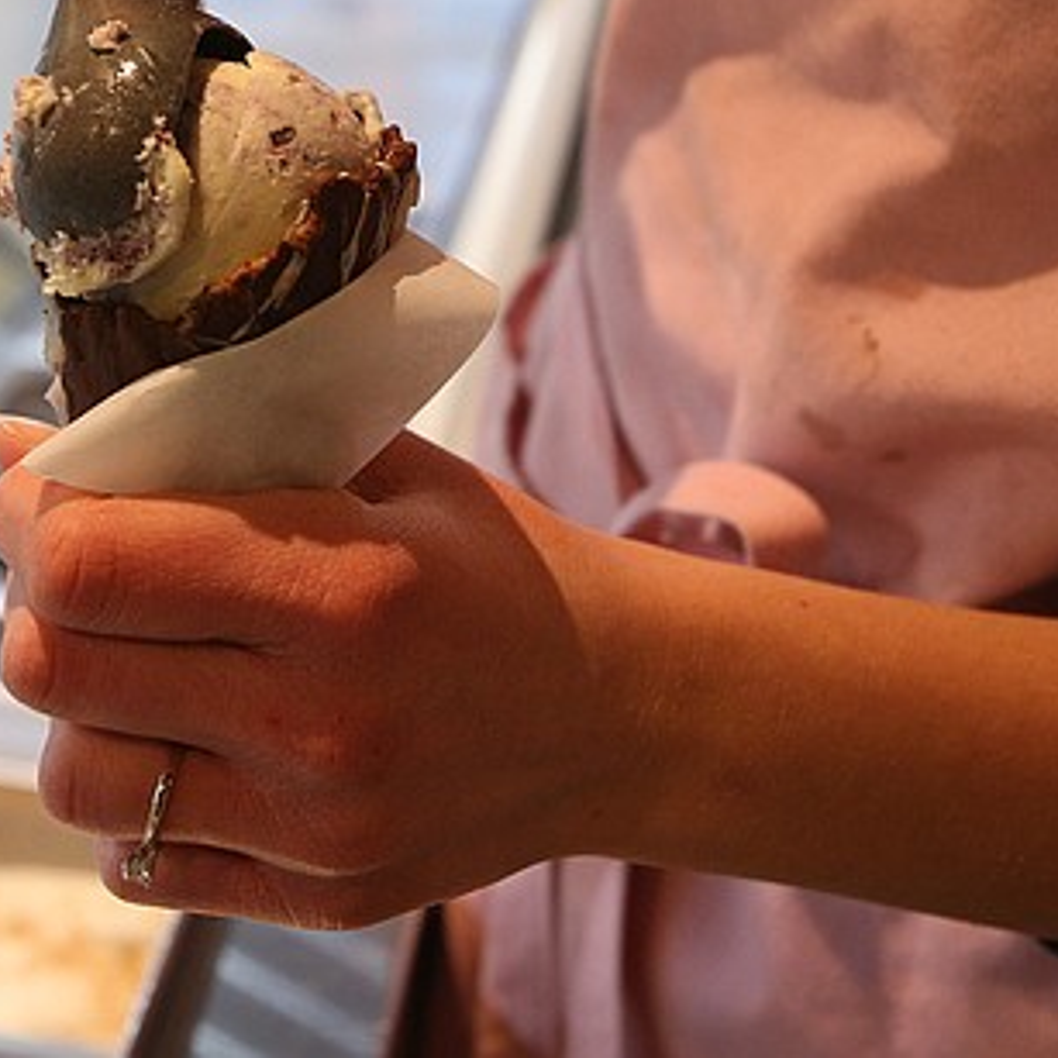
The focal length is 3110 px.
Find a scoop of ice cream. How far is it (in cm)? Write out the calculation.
Pixel: (218, 222)
Edge pixels: (49, 322), (391, 125)
Span in pixels = sqrt((391 - 49)^2 + (322 - 125)^2) = 395 px
Real span: about 7.9 cm
Distance from the camera = focal length * real span / span in pixels = 3110 * 7.9 / 395 = 62.2 cm
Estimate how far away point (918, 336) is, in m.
0.806
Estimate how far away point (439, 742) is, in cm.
66.6
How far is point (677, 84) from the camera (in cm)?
90.8
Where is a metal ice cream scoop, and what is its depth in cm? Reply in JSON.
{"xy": [132, 29], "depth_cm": 62.2}
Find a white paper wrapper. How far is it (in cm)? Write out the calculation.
Pixel: (287, 391)
Edge pixels: (56, 480), (497, 298)
Span in pixels = sqrt((497 - 56)^2 + (480 - 298)^2) = 477 px
Real span: about 9.9 cm
Distance from the camera = focal length * real span / span in pixels = 3110 * 9.9 / 477 = 64.5 cm
